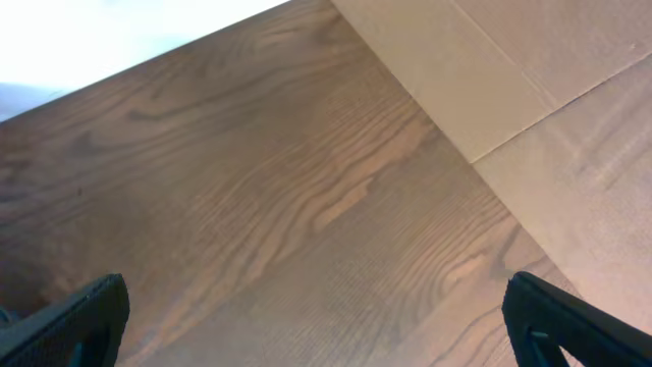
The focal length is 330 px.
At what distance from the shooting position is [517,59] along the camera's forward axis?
568 millimetres

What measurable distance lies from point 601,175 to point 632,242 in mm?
113

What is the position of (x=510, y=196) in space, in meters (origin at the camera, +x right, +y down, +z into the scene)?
(0.294, 0.022, 0.515)

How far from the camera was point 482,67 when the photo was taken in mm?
554

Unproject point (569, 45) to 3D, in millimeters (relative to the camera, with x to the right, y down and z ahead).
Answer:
(451, -250, 597)

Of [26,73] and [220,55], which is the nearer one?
[26,73]

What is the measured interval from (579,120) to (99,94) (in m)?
0.766

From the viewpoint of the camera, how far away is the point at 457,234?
49.5 centimetres

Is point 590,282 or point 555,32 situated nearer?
point 590,282

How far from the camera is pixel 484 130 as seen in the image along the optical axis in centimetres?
53.0

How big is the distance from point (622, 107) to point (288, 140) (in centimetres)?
61.1

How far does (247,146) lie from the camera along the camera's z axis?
477 mm

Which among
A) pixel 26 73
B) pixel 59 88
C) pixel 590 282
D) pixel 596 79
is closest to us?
pixel 26 73

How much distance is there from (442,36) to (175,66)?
1.422 ft

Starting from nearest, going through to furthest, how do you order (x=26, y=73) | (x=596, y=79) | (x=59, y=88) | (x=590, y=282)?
(x=26, y=73) → (x=59, y=88) → (x=590, y=282) → (x=596, y=79)

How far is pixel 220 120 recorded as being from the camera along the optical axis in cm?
48.1

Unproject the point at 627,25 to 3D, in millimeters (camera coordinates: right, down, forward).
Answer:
(590, -303, 638)

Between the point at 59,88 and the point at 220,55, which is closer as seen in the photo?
the point at 59,88

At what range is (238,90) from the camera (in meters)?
0.502

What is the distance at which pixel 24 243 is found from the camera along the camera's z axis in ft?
1.267

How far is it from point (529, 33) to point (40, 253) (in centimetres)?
81.2

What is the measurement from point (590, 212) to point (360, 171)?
0.383 metres

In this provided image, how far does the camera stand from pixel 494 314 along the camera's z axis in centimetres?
46.7
